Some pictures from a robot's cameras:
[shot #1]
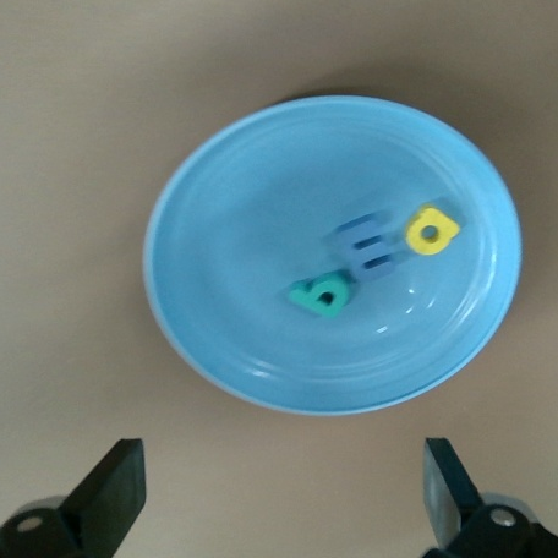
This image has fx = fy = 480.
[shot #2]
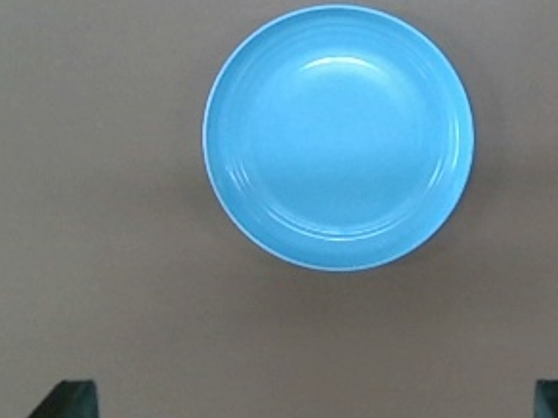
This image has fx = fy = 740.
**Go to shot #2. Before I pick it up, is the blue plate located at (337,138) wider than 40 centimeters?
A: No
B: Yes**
A: No

